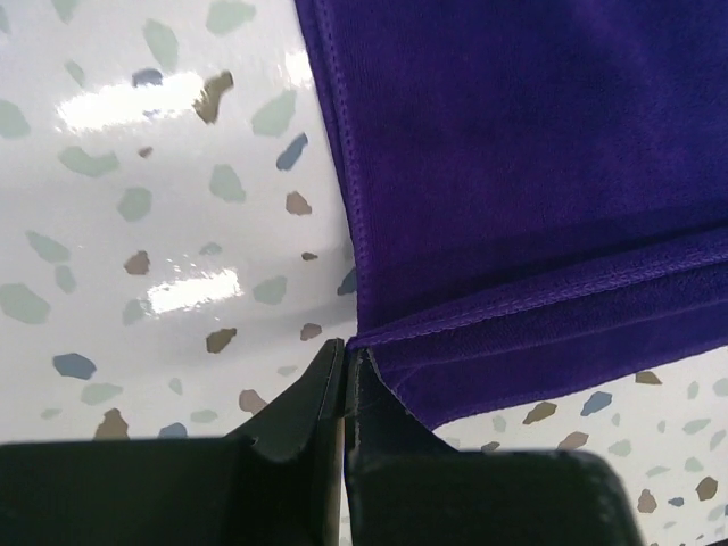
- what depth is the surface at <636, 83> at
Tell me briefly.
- Looks like 18cm.
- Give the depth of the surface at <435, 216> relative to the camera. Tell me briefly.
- Roughly 18cm from the viewpoint.
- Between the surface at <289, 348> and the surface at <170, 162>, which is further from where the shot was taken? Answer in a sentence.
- The surface at <289, 348> is more distant.
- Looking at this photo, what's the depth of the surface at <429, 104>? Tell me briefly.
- Roughly 17cm from the viewpoint.
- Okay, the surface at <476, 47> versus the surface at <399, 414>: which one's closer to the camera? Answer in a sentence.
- The closer one is the surface at <399, 414>.
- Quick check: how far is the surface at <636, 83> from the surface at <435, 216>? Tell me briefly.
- Roughly 10cm in a straight line.
